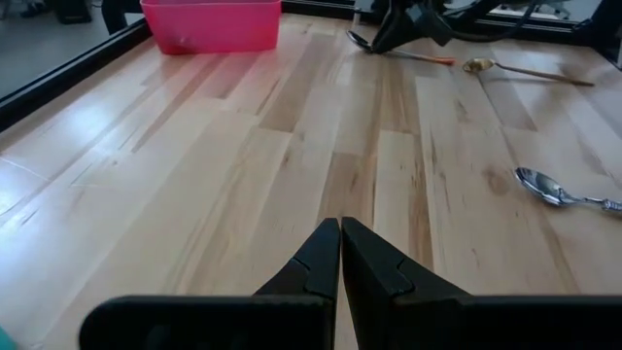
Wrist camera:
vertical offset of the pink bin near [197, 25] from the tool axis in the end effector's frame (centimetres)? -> 10.4 up
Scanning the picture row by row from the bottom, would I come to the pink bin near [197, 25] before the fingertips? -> no
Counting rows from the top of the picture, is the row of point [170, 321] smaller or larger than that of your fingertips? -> larger
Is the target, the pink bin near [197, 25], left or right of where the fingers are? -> left
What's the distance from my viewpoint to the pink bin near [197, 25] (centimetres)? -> 42.0
